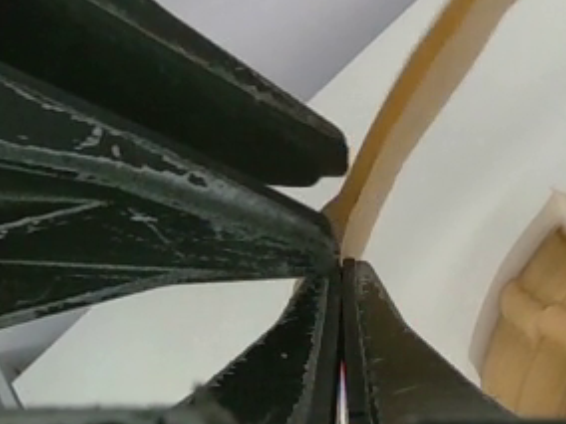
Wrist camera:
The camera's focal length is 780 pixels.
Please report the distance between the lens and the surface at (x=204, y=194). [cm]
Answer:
I'd say 11.4 cm.
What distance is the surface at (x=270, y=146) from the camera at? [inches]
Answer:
The surface at (x=270, y=146) sits about 5.1 in away.
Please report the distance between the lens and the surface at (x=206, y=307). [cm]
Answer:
67.2 cm, roughly.
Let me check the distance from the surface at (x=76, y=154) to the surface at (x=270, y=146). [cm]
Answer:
Straight line: 3.5 cm.
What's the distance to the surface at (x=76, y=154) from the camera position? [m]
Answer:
Looks like 0.105 m.
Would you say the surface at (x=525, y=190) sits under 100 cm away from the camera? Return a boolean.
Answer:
true
